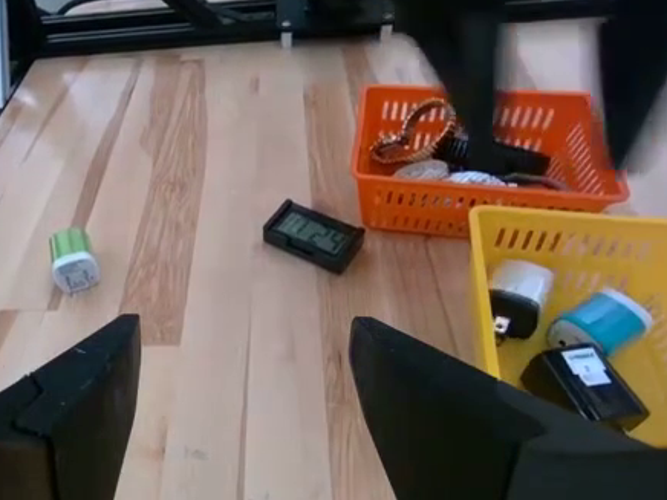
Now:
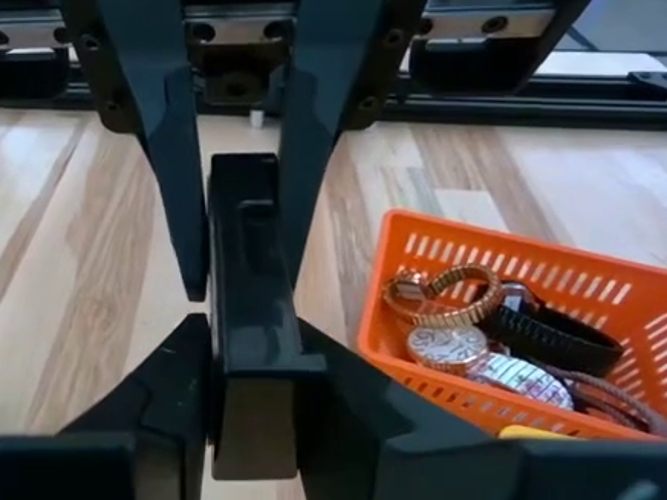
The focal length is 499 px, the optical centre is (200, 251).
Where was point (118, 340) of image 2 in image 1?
[191, 205]
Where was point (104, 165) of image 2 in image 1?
[162, 91]
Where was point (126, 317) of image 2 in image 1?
[194, 190]
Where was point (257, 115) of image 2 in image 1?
[287, 37]
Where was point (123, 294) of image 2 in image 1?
[189, 176]
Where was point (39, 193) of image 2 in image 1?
[113, 115]
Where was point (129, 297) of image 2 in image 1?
[194, 178]
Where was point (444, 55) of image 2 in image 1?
out of view
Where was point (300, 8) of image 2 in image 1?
out of view
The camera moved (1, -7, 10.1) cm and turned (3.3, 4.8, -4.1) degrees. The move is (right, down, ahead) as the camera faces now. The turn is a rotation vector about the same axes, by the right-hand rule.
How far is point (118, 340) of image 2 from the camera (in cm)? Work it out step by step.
Match in image 1: (191, 205)
Lens distortion: small
Corrected for the turn = (191, 205) rotated by (-3.3, -4.8, 4.1) degrees = (151, 232)
Disparity in y = 232 - 340 = -108 px
Pixels from centre = 232 - 251 = -19 px
Depth = (focal length · move down - pixels from centre · move ahead) / disparity = (499 · (-7) - (-19) · 10.1) / (-108) = (-3493 - (-191.9)) / (-108) = -3301.1 / (-108) = 30.6 cm
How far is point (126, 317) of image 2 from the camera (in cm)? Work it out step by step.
Match in image 1: (194, 190)
Lens distortion: small
Corrected for the turn = (194, 190) rotated by (-3.3, -4.8, 4.1) degrees = (156, 217)
Disparity in y = 217 - 317 = -100 px
Pixels from centre = 217 - 251 = -34 px
Depth = (focal length · move down - pixels from centre · move ahead) / disparity = (499 · (-7) - (-34) · 10.1) / (-100) = (-3493 - (-343.4)) / (-100) = -3149.6 / (-100) = 31.5 cm
